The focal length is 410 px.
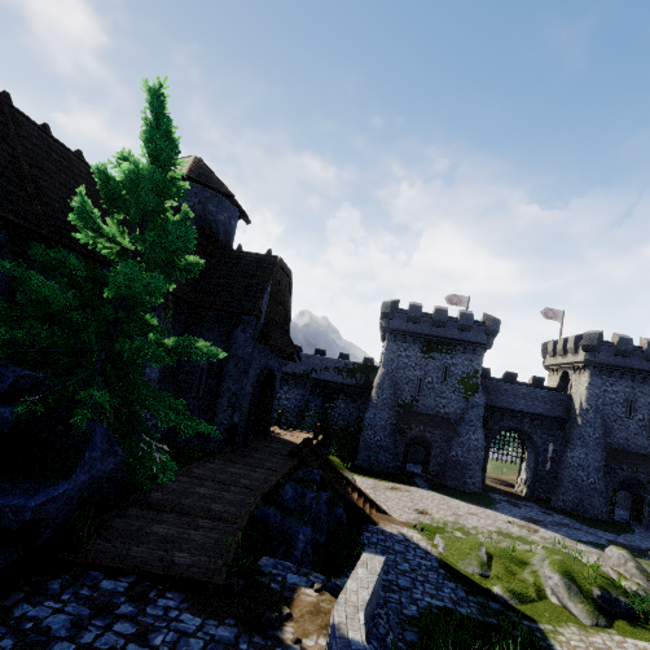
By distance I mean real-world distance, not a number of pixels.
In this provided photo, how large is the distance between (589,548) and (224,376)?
26.2 metres

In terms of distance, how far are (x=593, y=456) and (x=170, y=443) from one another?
126ft

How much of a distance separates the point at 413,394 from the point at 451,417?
430cm

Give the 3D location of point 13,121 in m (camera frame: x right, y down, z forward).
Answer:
(-7.59, -4.95, 10.40)

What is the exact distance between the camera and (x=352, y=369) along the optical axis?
4525 centimetres

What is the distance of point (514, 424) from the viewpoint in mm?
43068

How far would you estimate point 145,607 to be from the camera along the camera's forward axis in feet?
20.1

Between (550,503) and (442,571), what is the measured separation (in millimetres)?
33341

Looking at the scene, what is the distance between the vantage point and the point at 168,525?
29.7 feet

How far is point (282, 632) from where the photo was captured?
6115mm

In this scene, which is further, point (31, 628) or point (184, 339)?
point (184, 339)

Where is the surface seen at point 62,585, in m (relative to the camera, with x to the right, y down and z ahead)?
(-3.98, 3.98, 6.20)

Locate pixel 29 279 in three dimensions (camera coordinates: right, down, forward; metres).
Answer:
(-5.27, -0.80, 7.49)

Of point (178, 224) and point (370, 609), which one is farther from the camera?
point (178, 224)

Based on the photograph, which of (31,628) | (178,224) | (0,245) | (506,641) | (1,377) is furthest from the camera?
(506,641)

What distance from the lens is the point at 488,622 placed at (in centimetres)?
1119

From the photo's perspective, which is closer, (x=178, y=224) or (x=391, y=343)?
(x=178, y=224)

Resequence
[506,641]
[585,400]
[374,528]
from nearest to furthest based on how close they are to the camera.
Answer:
[506,641] → [374,528] → [585,400]

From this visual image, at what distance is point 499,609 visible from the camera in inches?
473

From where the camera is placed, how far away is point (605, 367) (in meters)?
39.4

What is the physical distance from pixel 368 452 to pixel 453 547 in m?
25.0

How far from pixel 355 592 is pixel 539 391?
140 ft

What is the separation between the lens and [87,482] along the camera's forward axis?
6.91m
